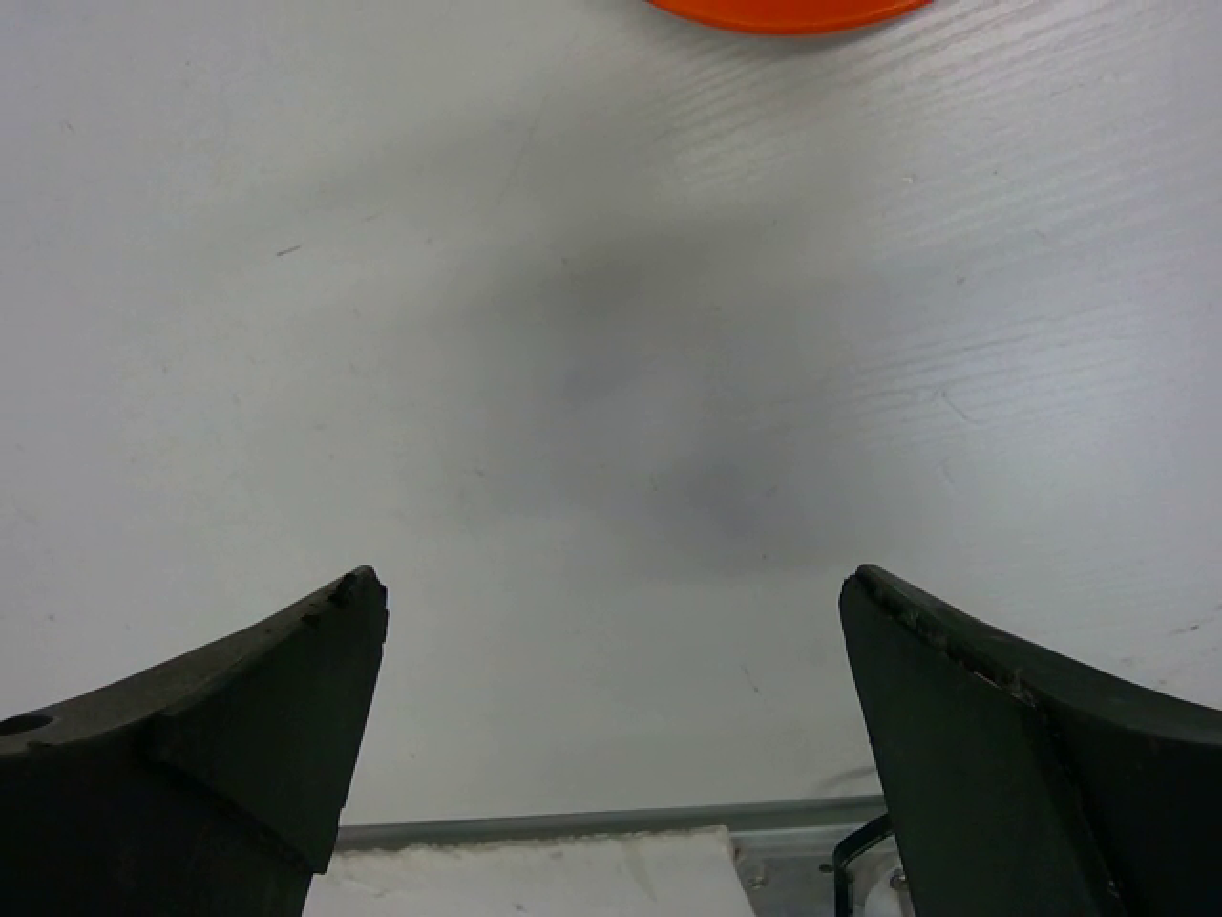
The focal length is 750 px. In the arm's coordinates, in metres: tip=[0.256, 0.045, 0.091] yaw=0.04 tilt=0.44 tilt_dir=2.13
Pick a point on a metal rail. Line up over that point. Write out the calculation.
Metal rail: pixel (573, 831)
Going straight down, the gripper lands at: (687, 394)
Gap right in the picture ≈ -0.048 m
Gap up in the picture ≈ -0.225 m
Picture right, in the arm's axes = (cos(yaw), sin(yaw)) = (cos(0.04), sin(0.04)) = (0.999, 0.040)
Picture up, in the arm's axes = (-sin(yaw), cos(yaw)) = (-0.040, 0.999)
Move = gap right × picture right + gap up × picture up = -0.048 × (0.999, 0.040) + (-0.225) × (-0.040, 0.999) = (-0.039, -0.227) m
New position = tip + move = (0.256, 0.045) + (-0.039, -0.227) = (0.217, -0.182) m
Distance to move = √((-0.039)² + (-0.227)²) = 0.230 m
Already lined up (within 0.02 m)? 0.230 ≥ 0.02, so no
